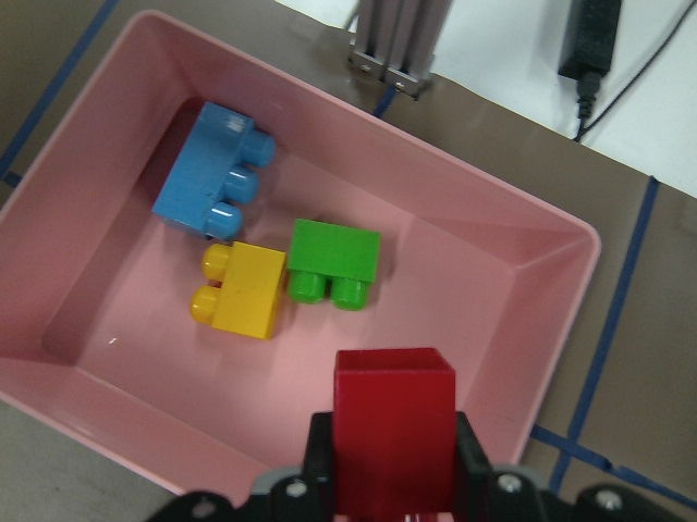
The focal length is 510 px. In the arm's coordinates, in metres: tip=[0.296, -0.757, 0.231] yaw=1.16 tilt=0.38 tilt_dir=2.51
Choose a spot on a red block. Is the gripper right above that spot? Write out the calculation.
Red block: at (393, 418)
Where the gripper would land: (387, 443)
Offset right in the image ~ -0.003 m
Offset up in the image ~ 0.010 m
Image right, in the arm's axes = (cos(yaw), sin(yaw)) = (cos(1.16), sin(1.16)) = (0.399, 0.917)
Image up, in the arm's axes = (-sin(yaw), cos(yaw)) = (-0.917, 0.399)
Move = offset right * image right + offset up * image up = -0.003 * (0.399, 0.917) + 0.010 * (-0.917, 0.399) = (-0.010, 0.001) m
Target = tip + move = (0.296, -0.757) + (-0.010, 0.001) = (0.286, -0.756) m
Distance to move = sqrt((-0.010)**2 + 0.001**2) = 0.010 m
Lined up (within 0.02 m)? 0.010 < 0.02, so yes
